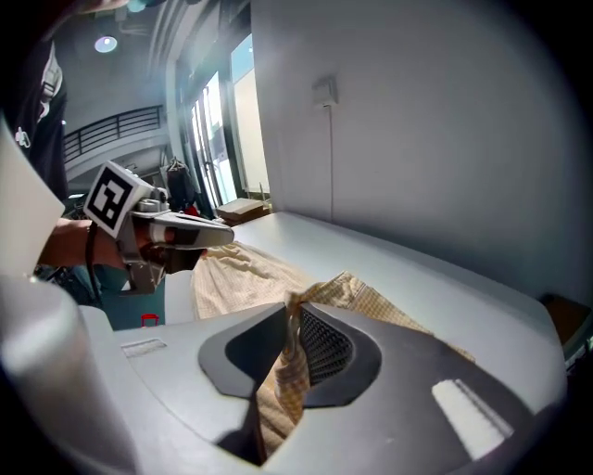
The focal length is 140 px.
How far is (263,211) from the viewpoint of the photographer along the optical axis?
30.80 inches

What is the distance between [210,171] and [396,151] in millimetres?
2349

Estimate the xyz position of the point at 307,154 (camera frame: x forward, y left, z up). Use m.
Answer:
(0.556, -0.049, 0.348)

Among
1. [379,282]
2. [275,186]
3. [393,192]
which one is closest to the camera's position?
[379,282]

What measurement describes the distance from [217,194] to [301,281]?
231.2 cm

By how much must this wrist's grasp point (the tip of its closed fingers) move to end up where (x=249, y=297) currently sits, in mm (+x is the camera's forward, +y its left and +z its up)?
(155, 86, -74)

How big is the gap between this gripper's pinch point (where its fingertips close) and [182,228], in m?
0.138

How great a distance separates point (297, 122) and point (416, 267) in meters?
0.682

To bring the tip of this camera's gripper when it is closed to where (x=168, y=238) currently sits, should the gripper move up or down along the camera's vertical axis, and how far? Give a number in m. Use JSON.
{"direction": "up", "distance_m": 0.048}

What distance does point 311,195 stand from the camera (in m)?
0.630

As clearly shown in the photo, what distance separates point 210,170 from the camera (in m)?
1.856

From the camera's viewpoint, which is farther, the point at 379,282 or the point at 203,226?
the point at 379,282

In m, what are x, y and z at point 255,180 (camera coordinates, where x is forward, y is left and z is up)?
(1.389, 0.429, 0.572)

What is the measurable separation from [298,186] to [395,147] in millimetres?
439

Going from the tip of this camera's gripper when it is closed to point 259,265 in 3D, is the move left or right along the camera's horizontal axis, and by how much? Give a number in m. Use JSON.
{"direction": "left", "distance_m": 0.084}

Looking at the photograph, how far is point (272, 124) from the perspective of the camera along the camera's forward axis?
0.585 metres

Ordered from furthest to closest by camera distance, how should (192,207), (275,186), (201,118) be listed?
(192,207) > (201,118) > (275,186)

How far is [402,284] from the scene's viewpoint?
0.258 metres

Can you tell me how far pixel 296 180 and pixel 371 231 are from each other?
413 millimetres

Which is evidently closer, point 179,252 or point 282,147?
point 179,252

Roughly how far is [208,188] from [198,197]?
0.633m

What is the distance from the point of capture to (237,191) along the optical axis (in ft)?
5.316

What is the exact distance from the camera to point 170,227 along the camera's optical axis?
125 mm

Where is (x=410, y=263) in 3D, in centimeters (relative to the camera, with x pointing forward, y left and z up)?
(30.7, -30.3, -7.8)

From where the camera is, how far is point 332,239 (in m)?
0.458

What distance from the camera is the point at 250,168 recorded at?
1364mm
